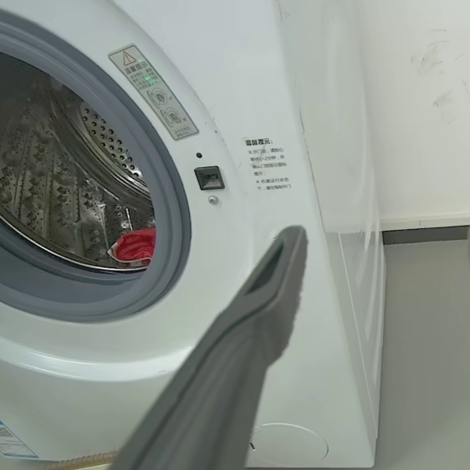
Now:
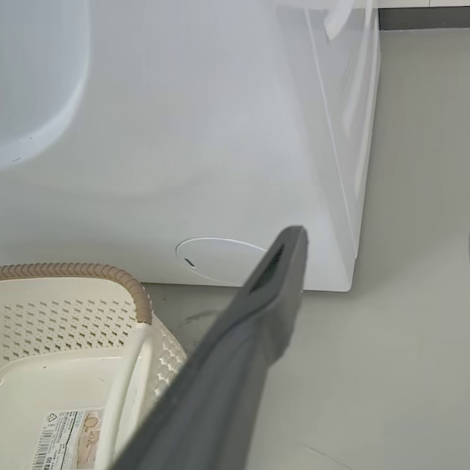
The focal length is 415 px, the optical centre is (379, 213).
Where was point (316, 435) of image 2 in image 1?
out of view
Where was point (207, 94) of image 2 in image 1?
[294, 331]
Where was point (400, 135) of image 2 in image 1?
[406, 330]
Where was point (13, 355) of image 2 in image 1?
out of view
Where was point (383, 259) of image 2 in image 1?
[399, 437]
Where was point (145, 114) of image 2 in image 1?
hidden
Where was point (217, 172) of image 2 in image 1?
[289, 374]
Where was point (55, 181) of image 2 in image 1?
hidden
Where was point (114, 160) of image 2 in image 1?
hidden
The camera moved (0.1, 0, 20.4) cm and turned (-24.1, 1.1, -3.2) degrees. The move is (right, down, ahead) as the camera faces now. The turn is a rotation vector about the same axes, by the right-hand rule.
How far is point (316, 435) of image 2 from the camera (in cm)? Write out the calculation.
Same point in image 1: out of view, so can't triangulate
Depth ≈ 40.4 cm
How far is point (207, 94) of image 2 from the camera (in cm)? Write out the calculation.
Same point in image 1: (294, 331)
Lens distortion: small
With the camera's turn undone = (294, 331) rotated by (24.1, -1.1, 3.2) degrees = (286, 148)
Disparity in x = 286 − 207 = 79 px
Pixels from centre = 286 − 379 = -93 px
Depth = (focal length × move right − pixels from centre × move ahead) / disparity = (415 × 0.1 − (-93) × 20.4) / 79 = (41.5 − (-1897.2)) / 79 = 1938.7 / 79 = 24.5 cm
